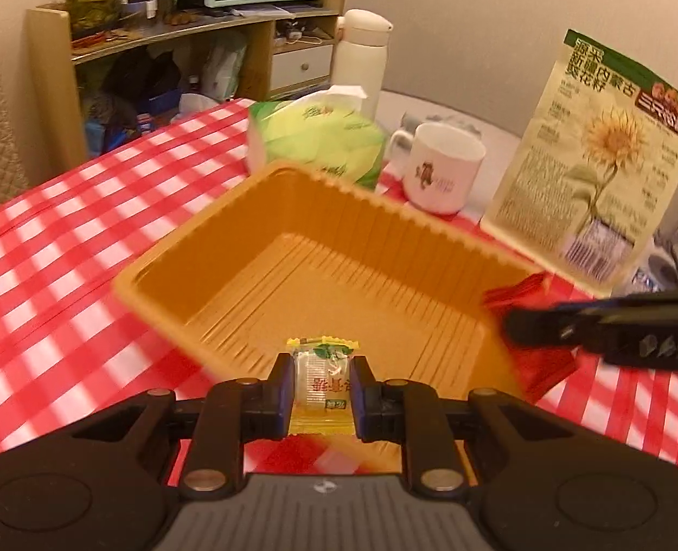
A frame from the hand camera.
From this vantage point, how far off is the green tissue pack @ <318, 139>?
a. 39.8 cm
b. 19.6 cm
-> a
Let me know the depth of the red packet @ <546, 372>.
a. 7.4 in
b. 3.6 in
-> a
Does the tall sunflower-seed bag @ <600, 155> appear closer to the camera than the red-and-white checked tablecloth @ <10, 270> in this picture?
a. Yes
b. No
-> b
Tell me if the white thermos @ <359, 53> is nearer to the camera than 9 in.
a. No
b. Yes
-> a
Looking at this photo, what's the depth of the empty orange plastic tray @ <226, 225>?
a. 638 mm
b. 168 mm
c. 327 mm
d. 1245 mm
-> c
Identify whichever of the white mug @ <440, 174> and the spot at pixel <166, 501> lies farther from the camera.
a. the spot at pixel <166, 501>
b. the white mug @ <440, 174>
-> b
